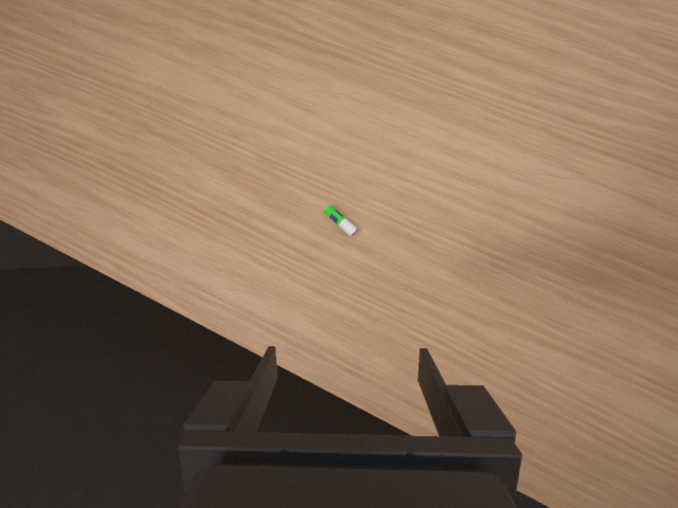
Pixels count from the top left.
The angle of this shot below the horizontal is 83°.
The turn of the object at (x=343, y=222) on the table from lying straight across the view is 42°.
